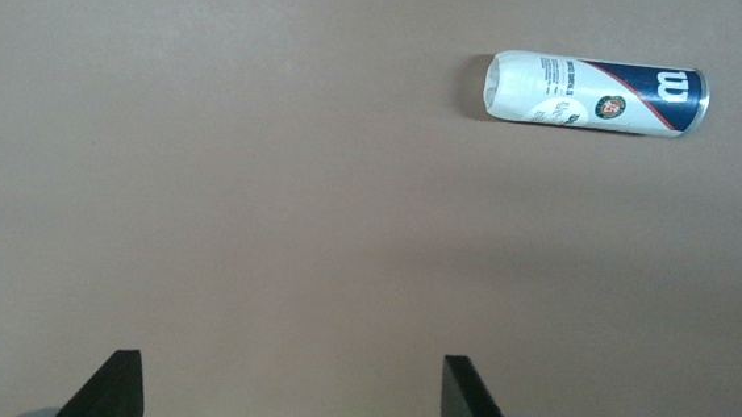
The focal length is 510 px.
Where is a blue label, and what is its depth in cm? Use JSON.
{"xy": [670, 92], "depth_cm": 52.3}
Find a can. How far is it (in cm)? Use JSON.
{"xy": [538, 87], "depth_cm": 53.0}
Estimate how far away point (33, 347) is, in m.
0.712
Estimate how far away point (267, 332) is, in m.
0.684
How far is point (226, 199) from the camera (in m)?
0.650
